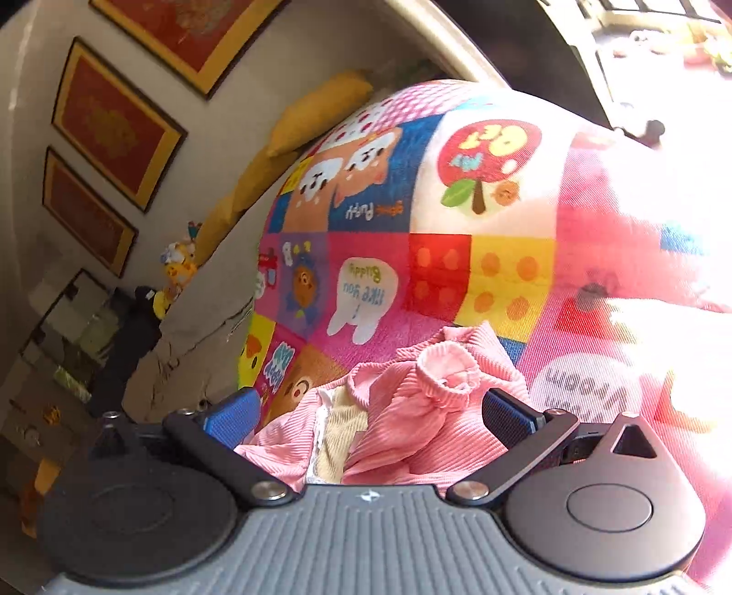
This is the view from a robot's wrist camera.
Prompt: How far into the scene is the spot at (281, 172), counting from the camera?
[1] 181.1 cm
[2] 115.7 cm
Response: [2] 115.7 cm

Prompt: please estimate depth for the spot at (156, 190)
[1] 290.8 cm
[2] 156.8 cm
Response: [2] 156.8 cm

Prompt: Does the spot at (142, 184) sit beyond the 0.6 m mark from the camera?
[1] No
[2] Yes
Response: [2] Yes

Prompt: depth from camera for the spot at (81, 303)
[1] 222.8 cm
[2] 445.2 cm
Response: [1] 222.8 cm

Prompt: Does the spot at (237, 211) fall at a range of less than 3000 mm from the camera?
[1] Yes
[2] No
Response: [1] Yes

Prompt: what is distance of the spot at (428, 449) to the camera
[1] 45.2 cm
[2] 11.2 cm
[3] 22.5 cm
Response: [3] 22.5 cm

